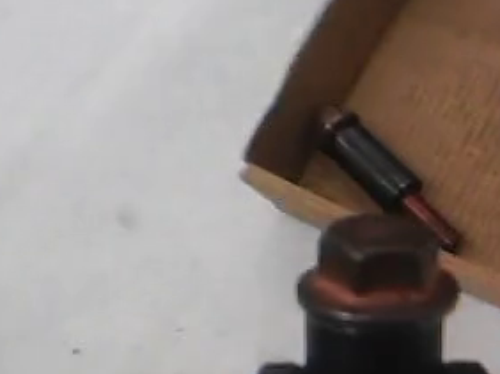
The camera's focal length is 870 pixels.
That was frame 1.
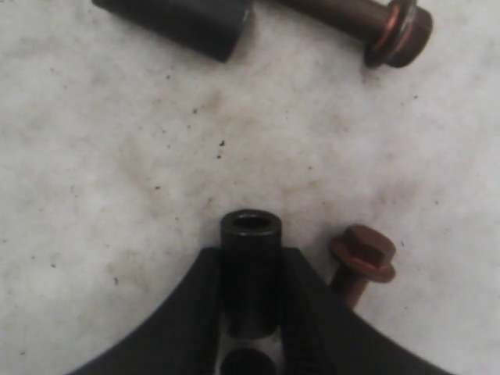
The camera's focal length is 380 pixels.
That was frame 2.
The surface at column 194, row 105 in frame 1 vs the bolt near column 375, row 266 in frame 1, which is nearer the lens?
the bolt near column 375, row 266 in frame 1
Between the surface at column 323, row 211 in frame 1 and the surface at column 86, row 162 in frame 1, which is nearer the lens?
the surface at column 323, row 211 in frame 1
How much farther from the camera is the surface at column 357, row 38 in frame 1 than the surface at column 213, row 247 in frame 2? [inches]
8.8 inches
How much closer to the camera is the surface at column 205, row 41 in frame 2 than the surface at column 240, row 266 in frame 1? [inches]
9.0 inches
